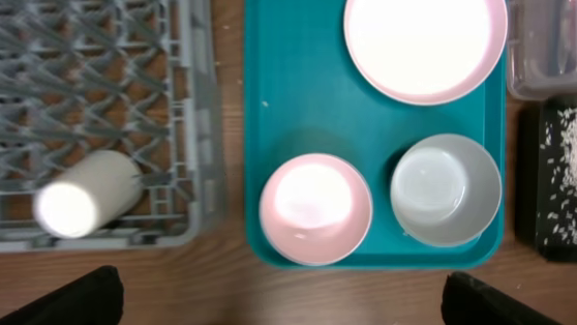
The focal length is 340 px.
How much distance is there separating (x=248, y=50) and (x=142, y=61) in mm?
125

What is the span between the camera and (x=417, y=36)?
0.397 metres

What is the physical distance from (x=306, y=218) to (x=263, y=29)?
0.753 ft

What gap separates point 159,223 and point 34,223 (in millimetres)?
156

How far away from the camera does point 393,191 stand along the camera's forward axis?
1.231 ft

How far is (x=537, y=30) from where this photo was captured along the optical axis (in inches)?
15.05

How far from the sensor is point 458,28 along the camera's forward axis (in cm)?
39.5

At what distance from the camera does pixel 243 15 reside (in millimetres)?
405

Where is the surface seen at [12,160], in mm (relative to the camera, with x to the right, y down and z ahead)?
(-325, -2, 388)

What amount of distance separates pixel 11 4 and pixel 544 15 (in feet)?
1.957

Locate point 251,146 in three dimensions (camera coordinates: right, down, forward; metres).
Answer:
(-0.043, -0.019, 0.396)

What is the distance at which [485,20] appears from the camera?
1.280ft

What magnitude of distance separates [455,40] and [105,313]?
0.434 metres

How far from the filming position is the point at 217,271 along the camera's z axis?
1.345 ft

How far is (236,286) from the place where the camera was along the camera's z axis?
0.410 m

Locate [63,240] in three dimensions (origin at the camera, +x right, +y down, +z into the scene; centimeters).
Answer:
(-21.0, 7.3, 30.7)

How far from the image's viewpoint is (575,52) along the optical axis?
31.6 cm

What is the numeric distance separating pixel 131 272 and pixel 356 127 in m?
0.327
